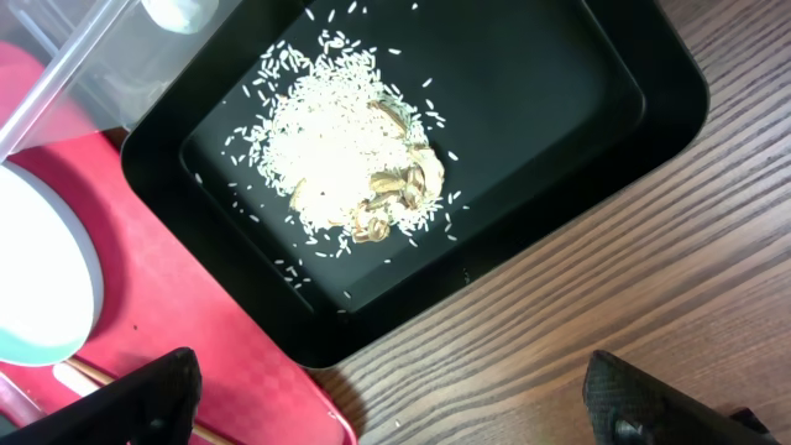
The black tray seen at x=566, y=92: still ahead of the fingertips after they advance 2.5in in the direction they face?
yes
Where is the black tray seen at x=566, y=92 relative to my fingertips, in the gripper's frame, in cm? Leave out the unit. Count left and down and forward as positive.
(-9.5, -4.5, 15.7)
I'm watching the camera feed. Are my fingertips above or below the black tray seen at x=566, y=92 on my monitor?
below
